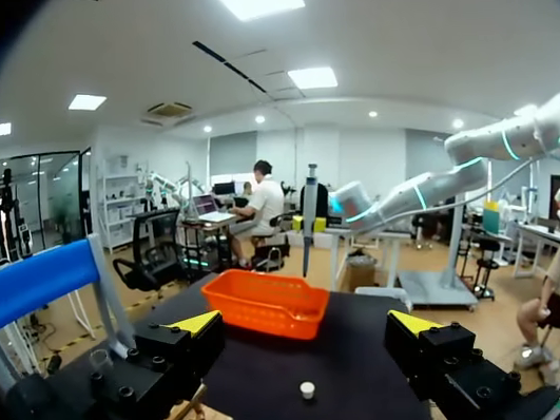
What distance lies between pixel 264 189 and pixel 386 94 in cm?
254.8

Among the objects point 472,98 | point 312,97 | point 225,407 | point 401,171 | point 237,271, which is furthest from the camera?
point 401,171

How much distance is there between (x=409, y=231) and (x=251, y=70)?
8.792 feet

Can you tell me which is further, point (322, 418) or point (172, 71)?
point (172, 71)

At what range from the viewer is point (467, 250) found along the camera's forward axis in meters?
2.006

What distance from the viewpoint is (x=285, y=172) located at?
218.86 inches

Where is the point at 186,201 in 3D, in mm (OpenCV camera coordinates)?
(-1256, -140, 2815)

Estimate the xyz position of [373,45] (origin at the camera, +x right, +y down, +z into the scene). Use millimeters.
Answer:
(925, -1801, 1767)

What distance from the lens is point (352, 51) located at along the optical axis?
77.16 inches

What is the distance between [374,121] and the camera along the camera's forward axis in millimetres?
4402

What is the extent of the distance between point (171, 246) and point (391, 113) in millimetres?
4230

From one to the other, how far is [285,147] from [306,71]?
3.022 meters

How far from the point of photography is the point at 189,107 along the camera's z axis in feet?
12.099

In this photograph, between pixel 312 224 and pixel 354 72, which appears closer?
pixel 312 224

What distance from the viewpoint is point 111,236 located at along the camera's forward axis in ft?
11.444

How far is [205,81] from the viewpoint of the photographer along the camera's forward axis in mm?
2759

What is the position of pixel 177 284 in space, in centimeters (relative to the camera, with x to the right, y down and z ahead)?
(-122.3, 83.6, 233.5)

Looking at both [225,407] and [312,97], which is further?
[312,97]

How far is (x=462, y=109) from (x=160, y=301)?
492.2cm

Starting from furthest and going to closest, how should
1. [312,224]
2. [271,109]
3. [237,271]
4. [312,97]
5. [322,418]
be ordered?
[271,109] → [312,97] → [237,271] → [312,224] → [322,418]

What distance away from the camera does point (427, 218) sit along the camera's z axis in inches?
147.03

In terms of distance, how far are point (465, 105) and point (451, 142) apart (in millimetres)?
3632

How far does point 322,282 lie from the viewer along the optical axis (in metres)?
2.431
